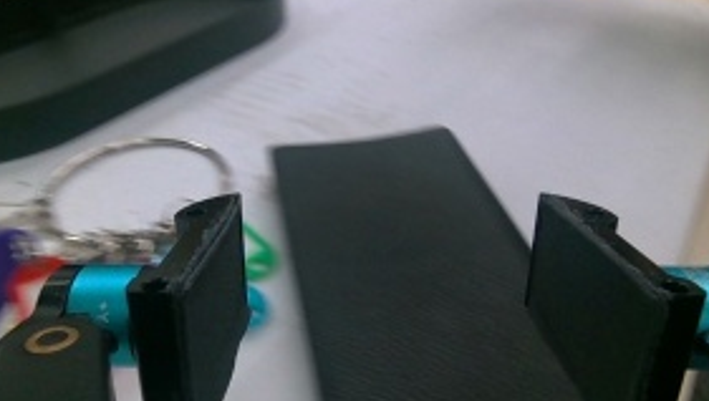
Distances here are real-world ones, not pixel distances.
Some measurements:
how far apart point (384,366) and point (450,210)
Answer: Roughly 8.6 cm
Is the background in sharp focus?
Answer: No, it's blurry
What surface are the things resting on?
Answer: A plain white or light grey surface
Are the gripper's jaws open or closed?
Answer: The gripper's jaws are open, with a wide gap between them.
